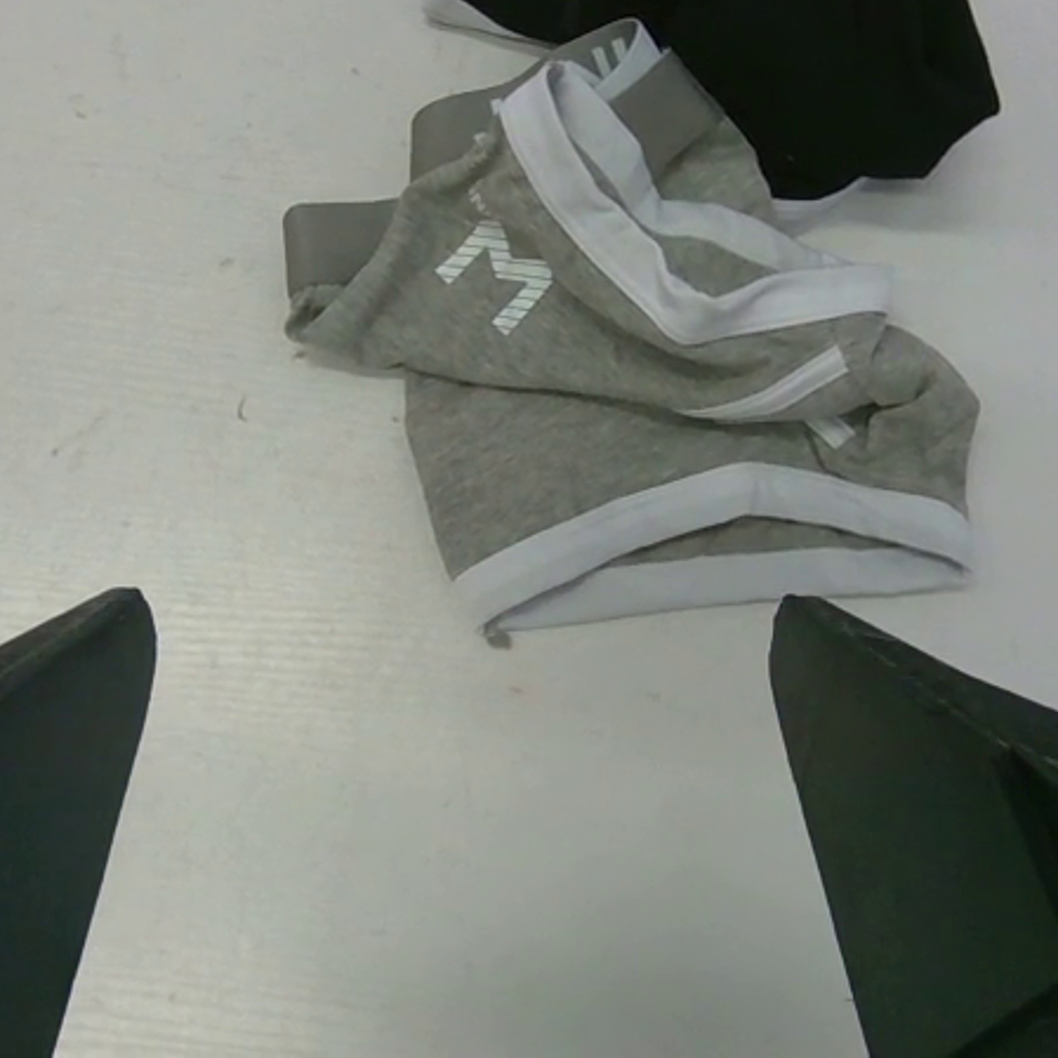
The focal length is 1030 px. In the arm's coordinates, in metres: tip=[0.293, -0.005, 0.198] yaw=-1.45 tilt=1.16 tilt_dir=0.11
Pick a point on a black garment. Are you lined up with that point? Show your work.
Black garment: at (764, 22)
Going straight down, the gripper lands at: (446, 714)
Offset right in the picture ≈ 0.105 m
Offset up in the picture ≈ 0.224 m
Picture right, in the arm's axes = (cos(yaw), sin(yaw)) = (cos(-1.45), sin(-1.45)) = (0.121, -0.993)
Picture up, in the arm's axes = (-sin(yaw), cos(yaw)) = (0.993, 0.121)
Move = offset right × picture right + offset up × picture up = 0.105 × (0.121, -0.993) + 0.224 × (0.993, 0.121) = (0.235, -0.077) m
Goal = tip + move = (0.293, -0.005) + (0.235, -0.077) = (0.528, -0.082) m
Length of the move = √(0.235² + (-0.077)²) = 0.247 m
Lined up (within 0.02 m)? 0.247 ≥ 0.02, so no
